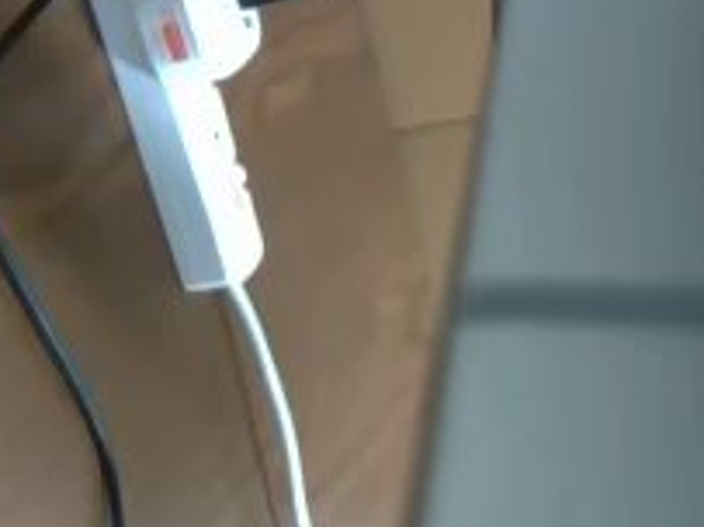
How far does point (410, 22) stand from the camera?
962mm

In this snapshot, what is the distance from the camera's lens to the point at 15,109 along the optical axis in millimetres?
481

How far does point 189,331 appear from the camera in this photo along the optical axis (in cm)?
58.0

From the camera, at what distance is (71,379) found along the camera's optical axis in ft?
1.566

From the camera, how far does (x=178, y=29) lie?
521 mm

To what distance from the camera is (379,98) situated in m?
0.958

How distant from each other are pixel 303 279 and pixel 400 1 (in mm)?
325

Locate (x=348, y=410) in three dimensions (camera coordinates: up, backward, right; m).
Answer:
(-0.099, -0.768, 0.001)

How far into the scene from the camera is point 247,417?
624 millimetres

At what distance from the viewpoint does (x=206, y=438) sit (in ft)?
1.885

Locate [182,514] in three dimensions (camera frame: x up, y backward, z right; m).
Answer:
(-0.116, -0.540, -0.075)

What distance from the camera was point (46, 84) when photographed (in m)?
0.505

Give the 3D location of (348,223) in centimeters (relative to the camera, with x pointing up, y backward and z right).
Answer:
(2.8, -83.5, 0.2)
